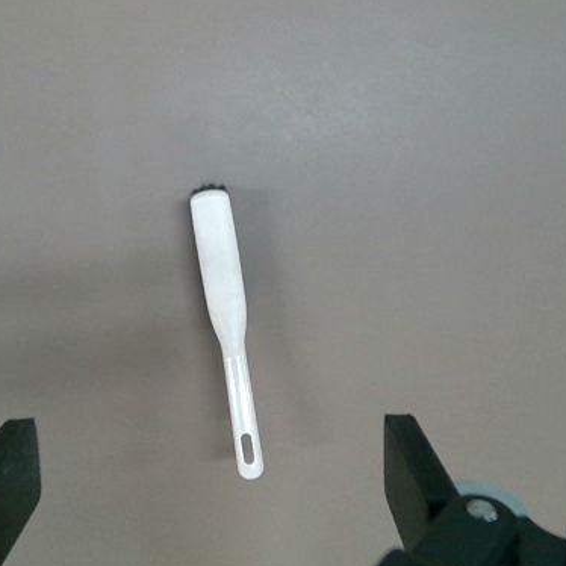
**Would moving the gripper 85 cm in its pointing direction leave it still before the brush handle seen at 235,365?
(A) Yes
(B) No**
B

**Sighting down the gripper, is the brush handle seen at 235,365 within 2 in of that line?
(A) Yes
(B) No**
B

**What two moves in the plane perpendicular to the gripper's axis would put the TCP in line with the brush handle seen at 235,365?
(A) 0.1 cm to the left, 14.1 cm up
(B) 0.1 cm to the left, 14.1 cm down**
B

